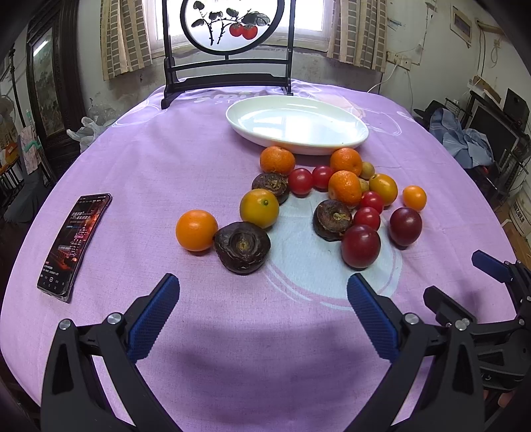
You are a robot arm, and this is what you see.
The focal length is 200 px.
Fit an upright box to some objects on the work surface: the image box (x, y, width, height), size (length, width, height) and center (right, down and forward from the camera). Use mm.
- dark dried mushroom: [214, 222, 57, 53]; [42, 39, 25]; [-18, 29, 170] mm

